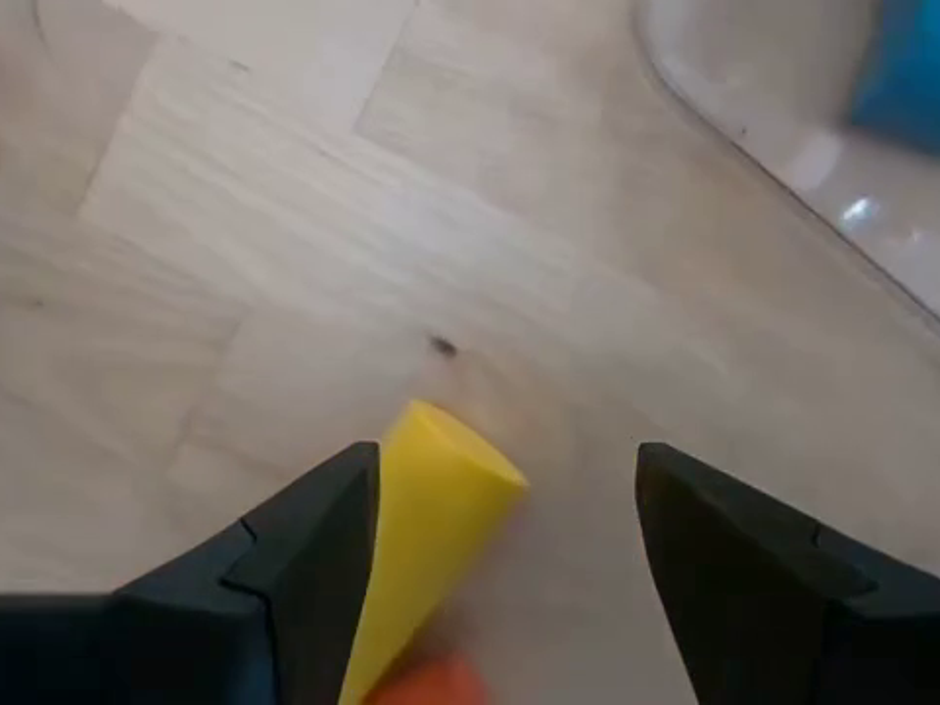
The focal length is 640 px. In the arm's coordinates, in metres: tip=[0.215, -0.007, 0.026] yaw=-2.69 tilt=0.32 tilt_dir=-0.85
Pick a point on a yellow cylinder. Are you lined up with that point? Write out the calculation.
Yellow cylinder: at (451, 482)
Spot straight below the gripper: (511, 427)
Gap right in the picture ≈ -0.011 m
Gap up in the picture ≈ -0.007 m
Picture right, in the arm's axes = (cos(yaw), sin(yaw)) = (cos(-2.69), sin(-2.69)) = (-0.900, -0.436)
Picture up, in the arm's axes = (-sin(yaw), cos(yaw)) = (0.436, -0.900)
Move = gap right · picture right + gap up · picture up = -0.011 · (-0.900, -0.436) + (-0.007) · (0.436, -0.900) = (0.007, 0.011) m
Target = tip + move = (0.215, -0.007) + (0.007, 0.011) = (0.222, 0.004) m
Distance to move = √(0.007² + 0.011²) = 0.013 m
Lined up (within 0.02 m)? 0.013 < 0.02, so yes
